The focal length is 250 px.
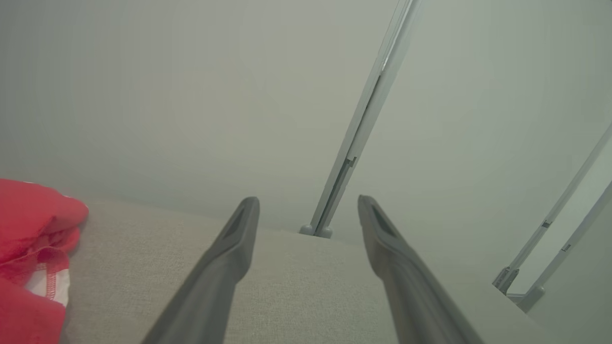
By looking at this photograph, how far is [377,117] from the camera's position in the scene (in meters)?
0.706

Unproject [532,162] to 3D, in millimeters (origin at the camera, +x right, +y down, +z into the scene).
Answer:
(824, -35, 862)

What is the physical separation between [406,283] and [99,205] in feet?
1.511

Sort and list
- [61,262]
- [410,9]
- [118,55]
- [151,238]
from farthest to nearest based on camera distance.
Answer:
[410,9], [118,55], [151,238], [61,262]

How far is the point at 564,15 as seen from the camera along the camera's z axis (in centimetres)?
69.2

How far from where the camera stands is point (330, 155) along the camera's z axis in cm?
71.2

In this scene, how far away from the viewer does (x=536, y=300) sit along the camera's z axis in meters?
0.920

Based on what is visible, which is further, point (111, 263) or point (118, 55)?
point (118, 55)

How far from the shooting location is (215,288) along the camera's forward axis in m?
0.068

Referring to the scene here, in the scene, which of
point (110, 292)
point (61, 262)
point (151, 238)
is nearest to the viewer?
point (61, 262)

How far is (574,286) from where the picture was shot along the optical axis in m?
0.829

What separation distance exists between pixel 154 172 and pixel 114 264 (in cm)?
39.1

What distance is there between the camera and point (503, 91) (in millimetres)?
747

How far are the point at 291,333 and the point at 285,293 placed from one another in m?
0.056

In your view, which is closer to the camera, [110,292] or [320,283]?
[110,292]

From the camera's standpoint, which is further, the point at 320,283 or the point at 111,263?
the point at 320,283

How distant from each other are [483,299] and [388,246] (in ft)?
1.931

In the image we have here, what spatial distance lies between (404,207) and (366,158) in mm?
235

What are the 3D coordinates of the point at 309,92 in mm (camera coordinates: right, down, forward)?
(11, -204, 637)

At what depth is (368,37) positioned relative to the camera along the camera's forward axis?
619 millimetres

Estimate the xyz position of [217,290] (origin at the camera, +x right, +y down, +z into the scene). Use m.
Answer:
(-0.024, 0.032, 0.068)

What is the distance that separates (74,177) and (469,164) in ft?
3.662

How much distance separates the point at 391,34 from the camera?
62.8 centimetres
